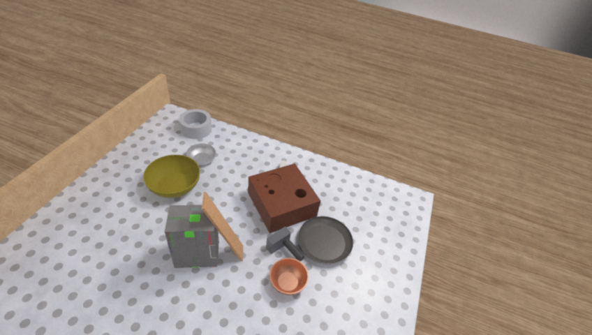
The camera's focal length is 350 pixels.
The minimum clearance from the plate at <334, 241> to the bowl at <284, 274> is 1.4 inches.
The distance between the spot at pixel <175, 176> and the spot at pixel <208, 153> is 5.3 inches.
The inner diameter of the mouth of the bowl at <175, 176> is 5.9 inches.
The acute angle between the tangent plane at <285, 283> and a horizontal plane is 0°.
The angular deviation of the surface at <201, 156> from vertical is 90°.
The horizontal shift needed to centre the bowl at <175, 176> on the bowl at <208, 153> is 5.2 inches.
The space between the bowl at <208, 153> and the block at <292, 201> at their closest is 6.3 inches.
